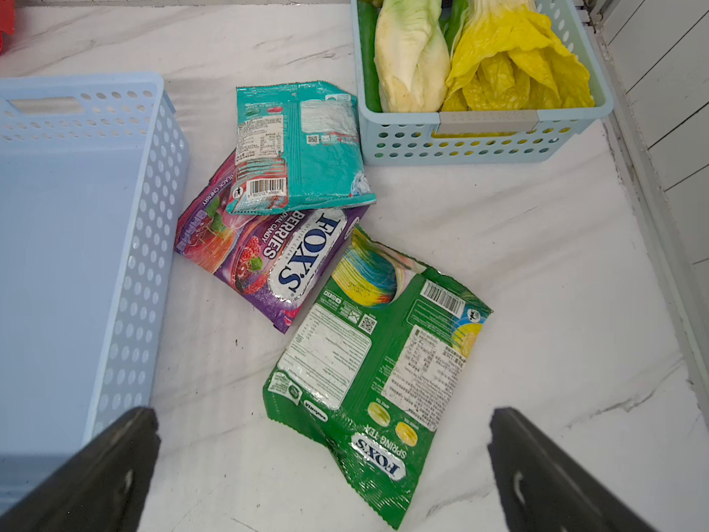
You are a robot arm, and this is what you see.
### Should the TCP slide left or right to align with the purple bag located at (271, 263)?
A) right
B) left
B)

### Quick sanity check: is the green candy bag located at (376, 375) closer than 10 inches to the end effector tips?
A) No
B) Yes
B)

### How far away along the pointing direction is the purple bag located at (271, 263) from the gripper fingertips?
A) 3.7 inches
B) 7.8 inches
B)

